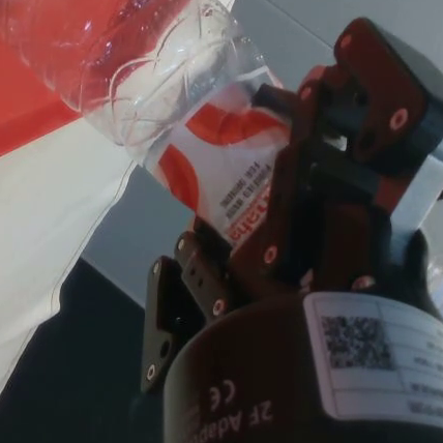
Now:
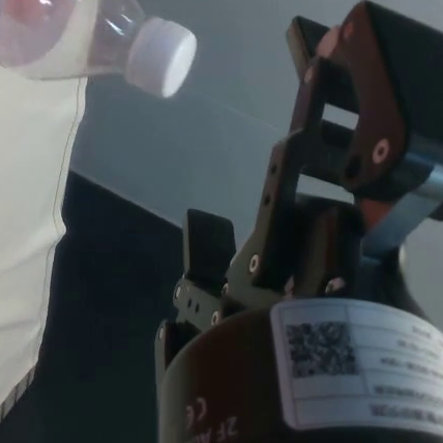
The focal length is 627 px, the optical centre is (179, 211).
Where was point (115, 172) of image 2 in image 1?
[99, 244]
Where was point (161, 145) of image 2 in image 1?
[156, 229]
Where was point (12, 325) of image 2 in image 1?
out of view
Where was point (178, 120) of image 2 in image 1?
[181, 209]
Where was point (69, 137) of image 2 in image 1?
[98, 218]
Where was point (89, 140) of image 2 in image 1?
hidden
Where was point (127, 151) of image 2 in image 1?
[118, 227]
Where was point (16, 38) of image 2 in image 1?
hidden
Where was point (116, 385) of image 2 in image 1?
out of view
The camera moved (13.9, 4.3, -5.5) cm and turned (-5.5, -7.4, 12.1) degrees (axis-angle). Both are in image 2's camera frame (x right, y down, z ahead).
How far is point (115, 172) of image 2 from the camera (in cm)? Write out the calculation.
Match in image 1: (99, 244)
Lens distortion: small
Corrected for the turn = (99, 244) rotated by (5.5, 7.4, -12.1) degrees = (182, 192)
Shift in x = 182 - 115 = 67 px
Pixels from centre = 182 - 179 = 3 px
Depth = (focal length · move right - pixels from centre · move ahead) / shift = (627 · 13.9 - 3 · (-5.5)) / 67 = (8715.3 - (-16.5)) / 67 = 8731.8 / 67 = 130.3 cm
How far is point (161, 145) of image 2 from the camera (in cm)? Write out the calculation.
Match in image 1: (156, 229)
Lens distortion: small
Corrected for the turn = (156, 229) rotated by (5.5, 7.4, -12.1) degrees = (235, 165)
Shift in x = 235 - 161 = 74 px
Pixels from centre = 235 - 179 = 56 px
Depth = (focal length · move right - pixels from centre · move ahead) / shift = (627 · 13.9 - 56 · (-5.5)) / 74 = (8715.3 - (-308)) / 74 = 9023.3 / 74 = 121.9 cm
